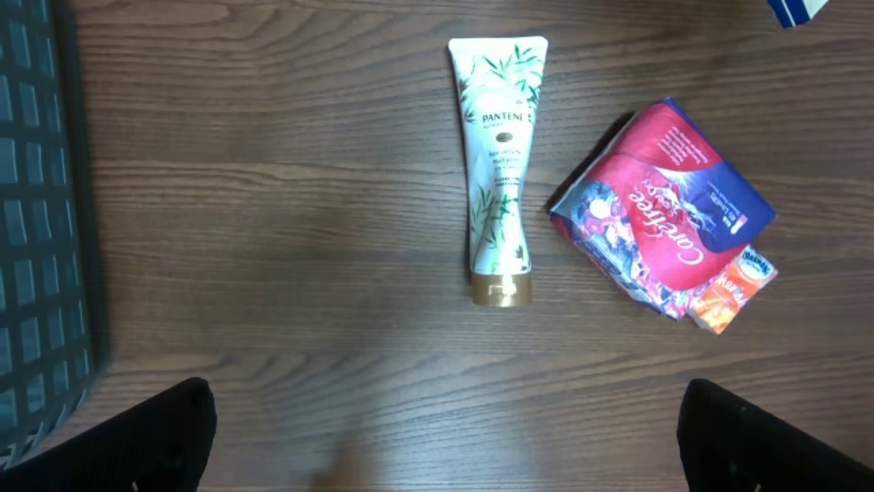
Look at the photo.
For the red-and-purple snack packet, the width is 12.3 centimeters.
